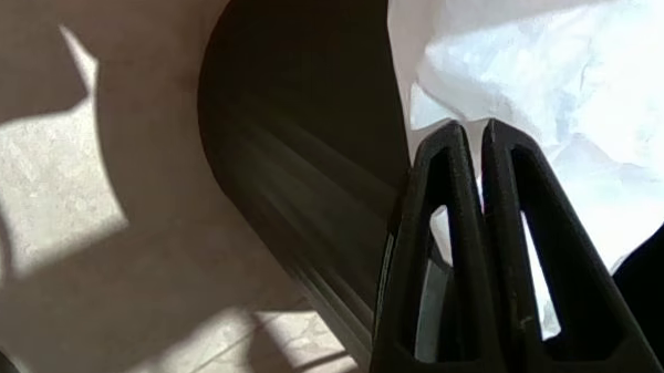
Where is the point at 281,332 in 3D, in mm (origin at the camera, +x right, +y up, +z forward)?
(-35, -101, 508)

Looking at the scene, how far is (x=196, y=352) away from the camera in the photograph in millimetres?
483

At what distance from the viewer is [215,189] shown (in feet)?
1.498

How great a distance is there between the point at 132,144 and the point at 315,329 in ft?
0.613

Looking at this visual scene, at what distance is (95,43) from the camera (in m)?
0.403

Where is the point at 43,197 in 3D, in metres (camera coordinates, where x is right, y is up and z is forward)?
(-0.156, -0.006, 0.414)

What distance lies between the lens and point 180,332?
1.554 feet

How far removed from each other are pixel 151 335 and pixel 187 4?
20.2cm

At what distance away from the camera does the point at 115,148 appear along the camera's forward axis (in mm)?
424

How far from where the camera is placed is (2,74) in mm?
388

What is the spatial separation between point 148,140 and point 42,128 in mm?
55

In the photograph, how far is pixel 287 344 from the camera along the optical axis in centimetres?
51.3

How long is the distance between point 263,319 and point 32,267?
0.149m

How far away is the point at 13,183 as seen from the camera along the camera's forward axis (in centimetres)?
40.5

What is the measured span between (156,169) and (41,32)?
96 mm

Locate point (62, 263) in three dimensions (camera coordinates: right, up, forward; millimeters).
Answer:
(-151, -44, 428)

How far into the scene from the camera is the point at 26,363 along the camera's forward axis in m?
0.435
